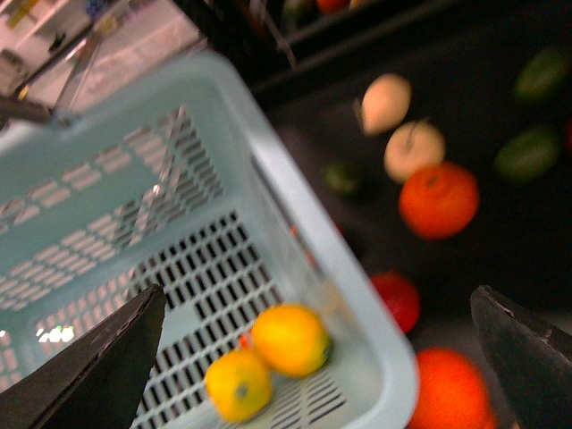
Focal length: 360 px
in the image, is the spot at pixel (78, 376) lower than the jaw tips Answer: Yes.
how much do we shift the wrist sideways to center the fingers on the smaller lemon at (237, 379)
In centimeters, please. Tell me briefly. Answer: I'd say 5.0 cm to the left.
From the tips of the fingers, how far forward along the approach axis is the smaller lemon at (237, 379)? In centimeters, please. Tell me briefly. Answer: Still 11.9 cm.
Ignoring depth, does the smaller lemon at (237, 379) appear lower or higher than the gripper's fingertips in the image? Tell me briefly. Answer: The smaller lemon at (237, 379) is lower in the image.
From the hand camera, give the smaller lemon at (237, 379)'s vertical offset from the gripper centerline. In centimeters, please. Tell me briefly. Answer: Move 20.3 cm down.
